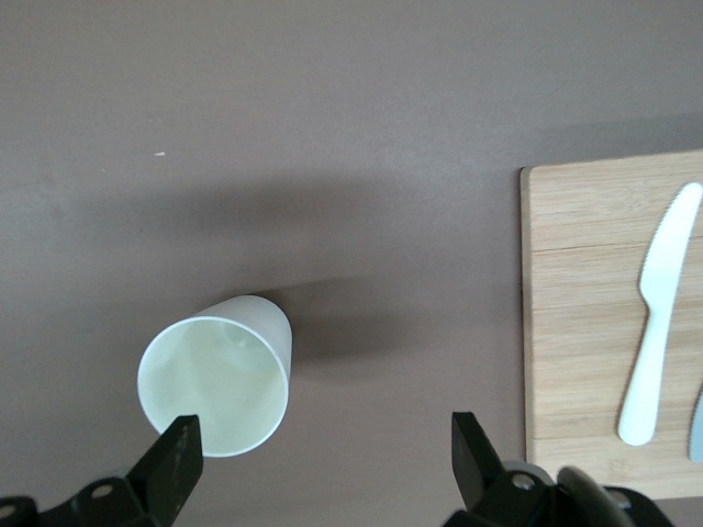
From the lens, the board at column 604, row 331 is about 27 cm away.
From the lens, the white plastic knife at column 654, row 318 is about 27 cm away.
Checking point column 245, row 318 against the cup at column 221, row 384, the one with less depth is point column 245, row 318.
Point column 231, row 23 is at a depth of 25 cm.
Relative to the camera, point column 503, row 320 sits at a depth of 28 cm.
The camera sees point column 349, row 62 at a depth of 25 cm.
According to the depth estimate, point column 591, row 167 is 25 cm from the camera.
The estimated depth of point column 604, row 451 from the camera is 29 cm.
